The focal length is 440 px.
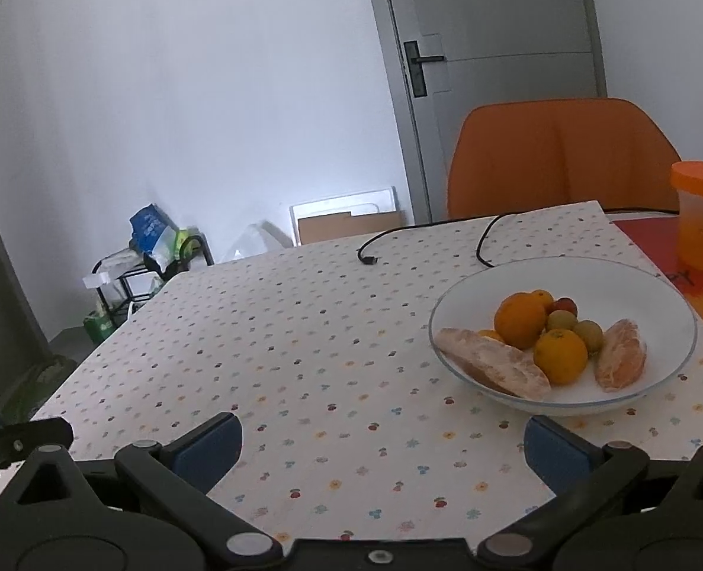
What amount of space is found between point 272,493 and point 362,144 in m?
1.677

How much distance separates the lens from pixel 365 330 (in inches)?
16.38

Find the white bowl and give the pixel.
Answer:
[651,299]

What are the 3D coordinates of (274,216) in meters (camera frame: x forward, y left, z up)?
(1.965, 0.348, 0.314)

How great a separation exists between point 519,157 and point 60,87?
230.1 cm

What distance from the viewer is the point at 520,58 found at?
148.9 cm

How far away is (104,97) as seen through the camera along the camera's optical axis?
181.5 cm

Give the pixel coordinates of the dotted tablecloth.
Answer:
(321, 347)

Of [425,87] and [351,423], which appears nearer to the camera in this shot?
[351,423]

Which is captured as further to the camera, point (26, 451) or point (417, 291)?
point (417, 291)

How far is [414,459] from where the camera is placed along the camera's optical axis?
25.9 cm

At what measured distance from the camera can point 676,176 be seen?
36.7 cm

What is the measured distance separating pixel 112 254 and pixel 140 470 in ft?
7.727

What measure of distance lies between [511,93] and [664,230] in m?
1.299

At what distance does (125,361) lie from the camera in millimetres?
478

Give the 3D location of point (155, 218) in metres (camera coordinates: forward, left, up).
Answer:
(1.944, 0.932, 0.328)

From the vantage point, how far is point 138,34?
1.665m

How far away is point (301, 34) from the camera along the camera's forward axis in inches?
63.05

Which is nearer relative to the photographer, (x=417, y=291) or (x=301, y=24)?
(x=417, y=291)

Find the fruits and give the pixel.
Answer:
(547, 341)
